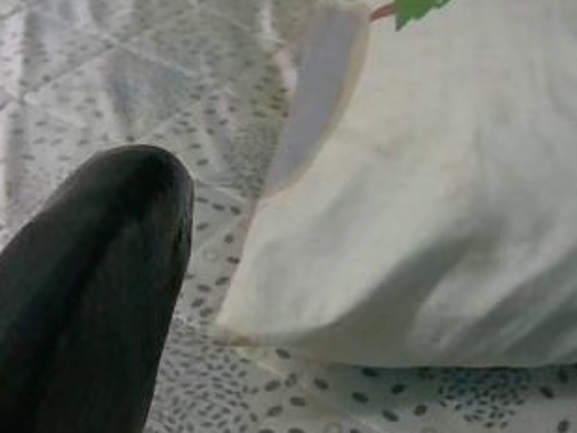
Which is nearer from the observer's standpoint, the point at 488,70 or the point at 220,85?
the point at 488,70

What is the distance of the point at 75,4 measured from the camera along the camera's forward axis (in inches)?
26.80

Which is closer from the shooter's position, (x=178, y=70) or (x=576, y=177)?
(x=576, y=177)

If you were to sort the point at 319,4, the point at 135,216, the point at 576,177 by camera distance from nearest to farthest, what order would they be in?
the point at 135,216 → the point at 576,177 → the point at 319,4

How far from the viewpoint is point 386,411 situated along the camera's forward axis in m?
0.40

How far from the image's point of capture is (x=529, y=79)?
1.192 feet

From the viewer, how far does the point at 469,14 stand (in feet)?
1.29

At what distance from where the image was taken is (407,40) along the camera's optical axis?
1.339 ft

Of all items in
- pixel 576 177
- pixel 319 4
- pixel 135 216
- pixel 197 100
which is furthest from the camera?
pixel 197 100

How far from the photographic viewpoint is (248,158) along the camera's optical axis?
1.766 ft

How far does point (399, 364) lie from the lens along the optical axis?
390 millimetres

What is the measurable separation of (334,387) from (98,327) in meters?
0.34

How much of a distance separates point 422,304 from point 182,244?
27.1 centimetres

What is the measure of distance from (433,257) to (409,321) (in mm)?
34

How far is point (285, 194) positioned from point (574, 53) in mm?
164

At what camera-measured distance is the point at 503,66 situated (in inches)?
14.53

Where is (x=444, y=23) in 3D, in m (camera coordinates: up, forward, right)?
(0.104, 0.400, 0.085)

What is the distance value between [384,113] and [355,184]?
0.04 m

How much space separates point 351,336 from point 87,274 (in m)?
0.29

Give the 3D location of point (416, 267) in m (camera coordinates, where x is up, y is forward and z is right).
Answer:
(-0.024, 0.353, 0.060)

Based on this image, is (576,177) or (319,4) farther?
(319,4)

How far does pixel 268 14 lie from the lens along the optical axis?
689 millimetres

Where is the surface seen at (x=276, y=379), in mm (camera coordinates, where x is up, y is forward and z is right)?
(-84, 408, -4)
